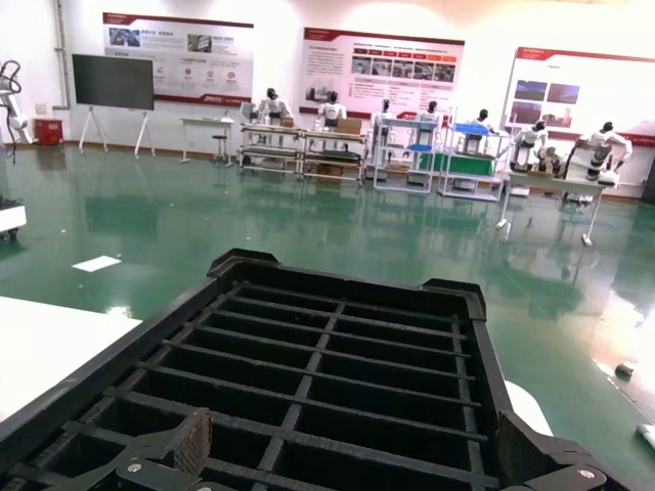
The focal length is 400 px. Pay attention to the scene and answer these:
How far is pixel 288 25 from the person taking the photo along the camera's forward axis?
19.724 ft

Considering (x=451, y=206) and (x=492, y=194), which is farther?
(x=492, y=194)

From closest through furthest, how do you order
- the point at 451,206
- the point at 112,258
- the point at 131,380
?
1. the point at 131,380
2. the point at 112,258
3. the point at 451,206

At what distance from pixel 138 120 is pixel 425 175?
4676mm

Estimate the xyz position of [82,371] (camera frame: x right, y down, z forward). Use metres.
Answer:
(-0.188, 0.094, 0.302)

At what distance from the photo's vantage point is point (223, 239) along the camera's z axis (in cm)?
329.6

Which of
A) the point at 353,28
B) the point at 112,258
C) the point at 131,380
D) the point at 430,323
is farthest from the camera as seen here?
the point at 353,28

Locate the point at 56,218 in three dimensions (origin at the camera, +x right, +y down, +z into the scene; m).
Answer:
(-2.375, -0.259, 3.458)

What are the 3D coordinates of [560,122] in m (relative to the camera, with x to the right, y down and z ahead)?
(3.349, -1.830, 5.770)

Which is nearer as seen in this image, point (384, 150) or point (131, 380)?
point (131, 380)

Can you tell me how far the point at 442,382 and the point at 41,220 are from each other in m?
3.942

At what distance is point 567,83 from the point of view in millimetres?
5630

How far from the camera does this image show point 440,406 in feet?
1.124

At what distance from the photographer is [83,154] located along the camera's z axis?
6.472 metres

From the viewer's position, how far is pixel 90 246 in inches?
115.28

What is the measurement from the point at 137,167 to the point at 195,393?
6327 millimetres

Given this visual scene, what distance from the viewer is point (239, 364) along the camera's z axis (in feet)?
1.227

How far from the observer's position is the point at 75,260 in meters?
2.667

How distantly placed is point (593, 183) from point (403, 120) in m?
2.630

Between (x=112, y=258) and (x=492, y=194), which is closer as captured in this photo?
(x=112, y=258)

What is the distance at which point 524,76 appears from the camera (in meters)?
5.684

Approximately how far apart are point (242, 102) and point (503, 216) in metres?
4.278

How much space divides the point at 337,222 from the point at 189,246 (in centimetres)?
155.1
